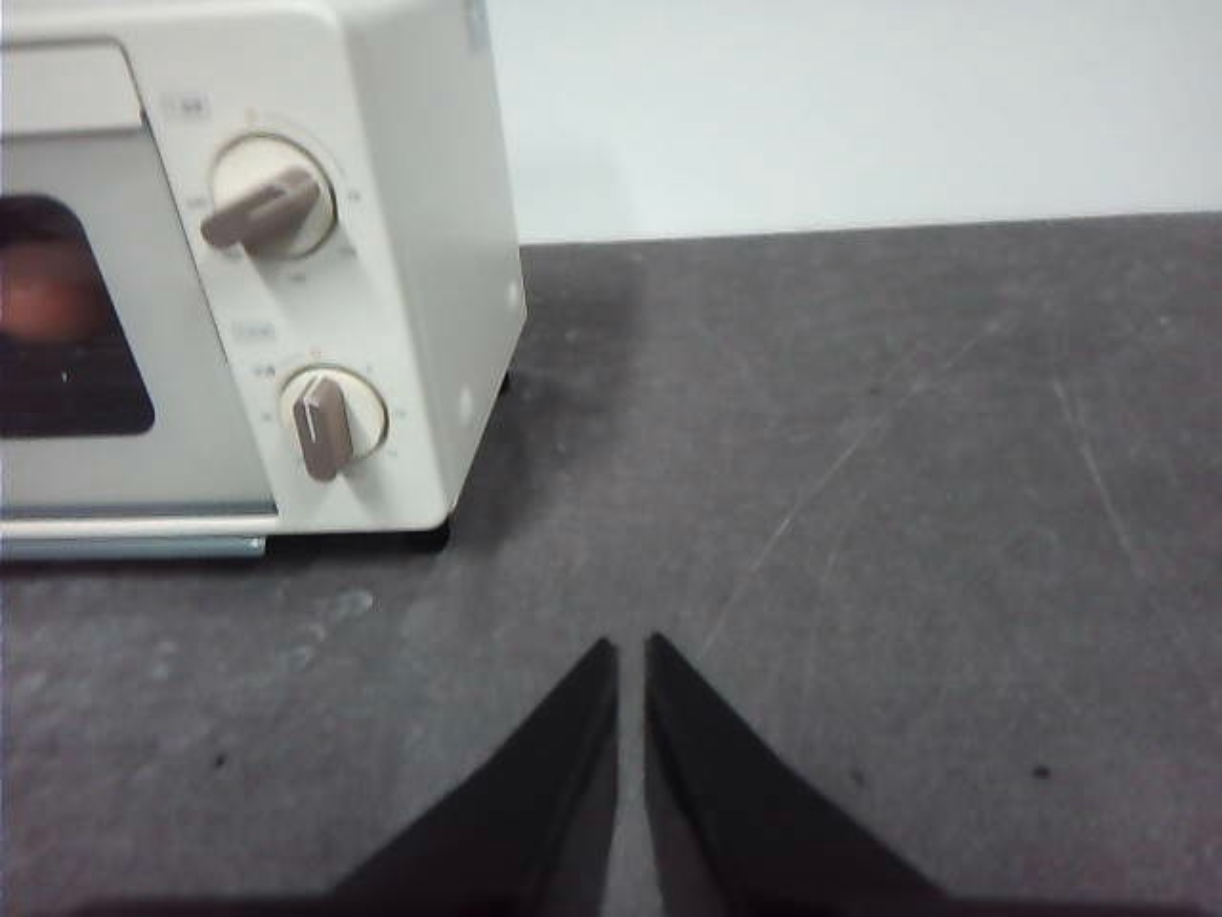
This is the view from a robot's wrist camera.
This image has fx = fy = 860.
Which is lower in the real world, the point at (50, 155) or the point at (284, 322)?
the point at (284, 322)
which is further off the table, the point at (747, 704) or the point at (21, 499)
the point at (21, 499)
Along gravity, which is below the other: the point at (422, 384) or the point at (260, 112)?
the point at (422, 384)
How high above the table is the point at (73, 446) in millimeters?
65 mm
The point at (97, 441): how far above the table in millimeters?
67 mm
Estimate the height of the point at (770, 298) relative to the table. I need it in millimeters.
0 mm
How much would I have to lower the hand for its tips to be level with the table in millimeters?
126 mm
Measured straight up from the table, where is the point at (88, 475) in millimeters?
53 mm
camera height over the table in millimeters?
215 mm
